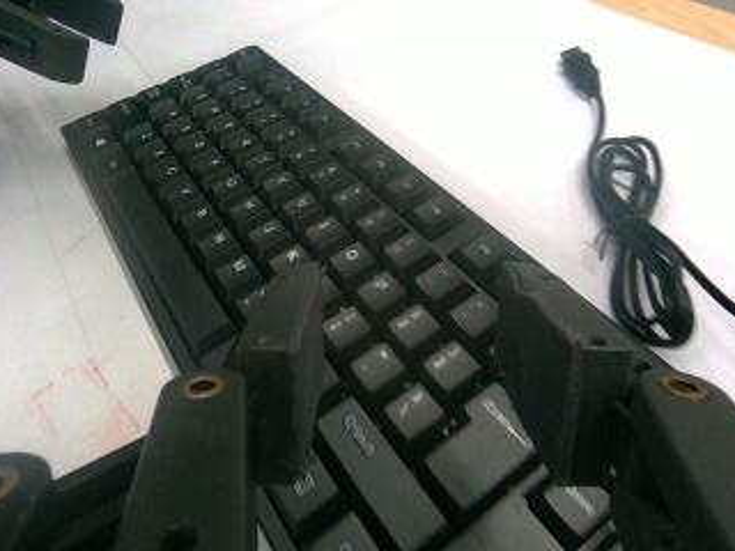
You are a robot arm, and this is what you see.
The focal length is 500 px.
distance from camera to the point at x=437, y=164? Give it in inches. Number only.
10.1
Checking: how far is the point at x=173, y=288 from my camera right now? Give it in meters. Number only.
0.193
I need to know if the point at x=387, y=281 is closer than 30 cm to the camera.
Yes
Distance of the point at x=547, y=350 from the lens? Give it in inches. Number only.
3.1
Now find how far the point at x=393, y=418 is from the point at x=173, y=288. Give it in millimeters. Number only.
101
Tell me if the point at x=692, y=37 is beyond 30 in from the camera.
No
